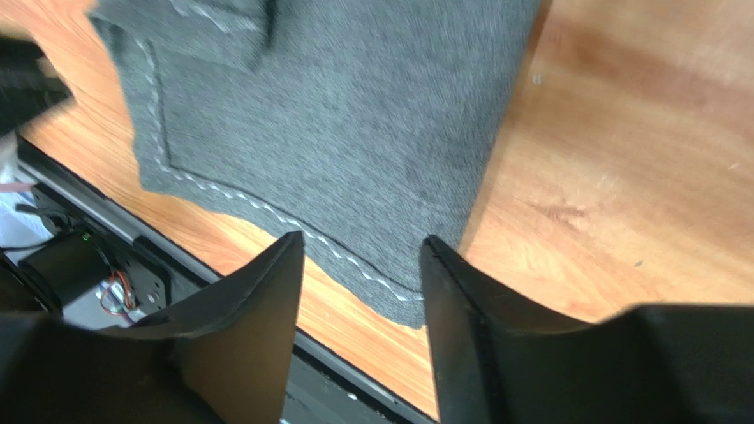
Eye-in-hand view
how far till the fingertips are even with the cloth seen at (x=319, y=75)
3.7 in
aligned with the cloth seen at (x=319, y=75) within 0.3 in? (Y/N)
N
